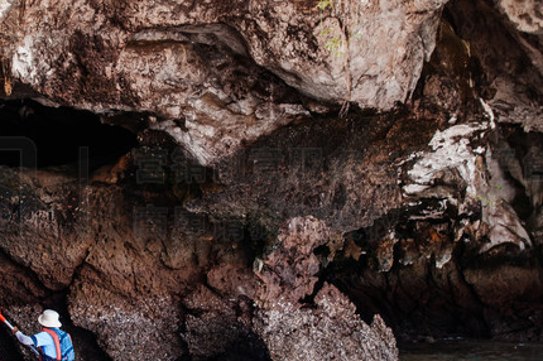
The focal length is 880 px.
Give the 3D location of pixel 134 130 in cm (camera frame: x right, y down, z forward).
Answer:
(-133, -49, 845)

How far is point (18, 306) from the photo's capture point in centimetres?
1010

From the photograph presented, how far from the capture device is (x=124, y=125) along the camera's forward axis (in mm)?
8350

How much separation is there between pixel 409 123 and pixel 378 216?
1.60 meters

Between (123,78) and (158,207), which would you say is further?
(158,207)

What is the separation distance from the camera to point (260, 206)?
9.36 metres

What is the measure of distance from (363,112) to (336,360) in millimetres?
2744

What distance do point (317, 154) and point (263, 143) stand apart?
0.61 meters

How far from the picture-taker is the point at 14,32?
22.8ft

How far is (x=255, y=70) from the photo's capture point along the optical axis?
7.72 metres

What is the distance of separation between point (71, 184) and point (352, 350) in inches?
138

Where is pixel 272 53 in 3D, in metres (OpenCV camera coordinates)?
(-0.01, -1.02, 7.14)

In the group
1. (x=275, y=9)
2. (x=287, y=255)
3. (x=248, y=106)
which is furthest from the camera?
(x=287, y=255)

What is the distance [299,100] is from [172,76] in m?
1.18

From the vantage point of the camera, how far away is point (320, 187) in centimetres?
922

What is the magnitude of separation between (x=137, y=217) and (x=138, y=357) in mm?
1661

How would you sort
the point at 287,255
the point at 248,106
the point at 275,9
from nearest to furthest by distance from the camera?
the point at 275,9 < the point at 248,106 < the point at 287,255

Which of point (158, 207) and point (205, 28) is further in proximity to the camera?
point (158, 207)

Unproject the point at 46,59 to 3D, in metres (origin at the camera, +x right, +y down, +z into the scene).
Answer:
(-1.88, -1.02, 7.19)

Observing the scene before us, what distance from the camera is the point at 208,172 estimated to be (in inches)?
350

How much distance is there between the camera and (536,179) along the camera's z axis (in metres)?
13.0

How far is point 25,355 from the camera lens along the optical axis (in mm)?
10006

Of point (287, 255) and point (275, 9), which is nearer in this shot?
point (275, 9)
